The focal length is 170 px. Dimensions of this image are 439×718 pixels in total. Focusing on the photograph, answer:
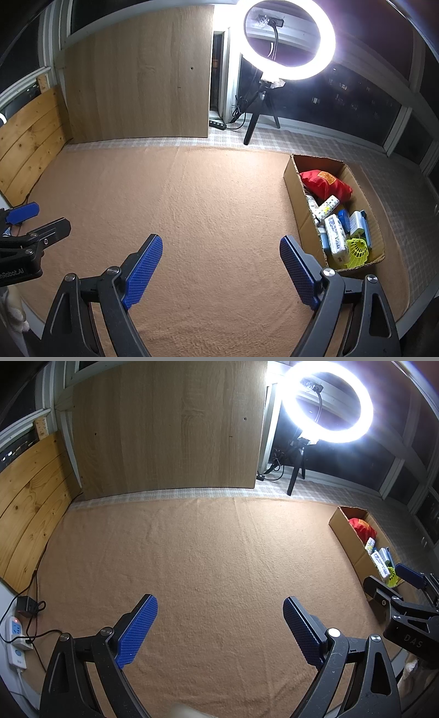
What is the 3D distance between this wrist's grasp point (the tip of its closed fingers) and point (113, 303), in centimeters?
9.4

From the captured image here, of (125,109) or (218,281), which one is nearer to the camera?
(218,281)

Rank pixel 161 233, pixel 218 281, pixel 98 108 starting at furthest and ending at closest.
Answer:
pixel 98 108 > pixel 161 233 > pixel 218 281

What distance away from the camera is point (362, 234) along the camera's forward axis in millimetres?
242

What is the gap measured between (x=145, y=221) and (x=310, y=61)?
496 mm

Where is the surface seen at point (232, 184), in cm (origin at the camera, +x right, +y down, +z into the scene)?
(2.6, -1.1, 35.9)

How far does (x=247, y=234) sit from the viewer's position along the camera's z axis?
0.284m

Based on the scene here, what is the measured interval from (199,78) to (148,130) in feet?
0.716

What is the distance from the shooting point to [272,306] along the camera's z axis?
0.202m

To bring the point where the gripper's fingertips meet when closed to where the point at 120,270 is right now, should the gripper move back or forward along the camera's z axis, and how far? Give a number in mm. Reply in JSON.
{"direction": "back", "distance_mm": 62}

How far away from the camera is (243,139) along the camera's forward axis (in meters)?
0.488

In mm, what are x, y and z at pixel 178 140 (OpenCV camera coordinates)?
(-123, -146, 472)

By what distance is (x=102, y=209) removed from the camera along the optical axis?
0.299m

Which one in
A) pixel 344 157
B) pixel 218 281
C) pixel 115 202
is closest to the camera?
pixel 218 281

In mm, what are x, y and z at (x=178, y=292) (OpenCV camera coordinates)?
(-62, 151, 214)

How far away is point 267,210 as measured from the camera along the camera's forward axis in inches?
12.55

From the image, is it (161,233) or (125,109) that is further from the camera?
(125,109)

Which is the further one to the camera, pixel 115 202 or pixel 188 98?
pixel 188 98

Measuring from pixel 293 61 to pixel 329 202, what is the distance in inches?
13.20

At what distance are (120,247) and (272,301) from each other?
0.876 feet

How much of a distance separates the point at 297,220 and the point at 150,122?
47.2 cm

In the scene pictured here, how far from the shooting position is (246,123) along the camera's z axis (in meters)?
0.558

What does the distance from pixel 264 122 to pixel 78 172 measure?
0.645 meters

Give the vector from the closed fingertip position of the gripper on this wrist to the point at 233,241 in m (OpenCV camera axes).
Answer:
(0.022, 0.049, 0.146)

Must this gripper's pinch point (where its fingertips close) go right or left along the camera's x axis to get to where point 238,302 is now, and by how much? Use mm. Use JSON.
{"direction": "right", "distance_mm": 26}

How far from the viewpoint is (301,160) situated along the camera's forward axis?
13.70 inches

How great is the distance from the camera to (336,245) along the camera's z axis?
20.1 centimetres
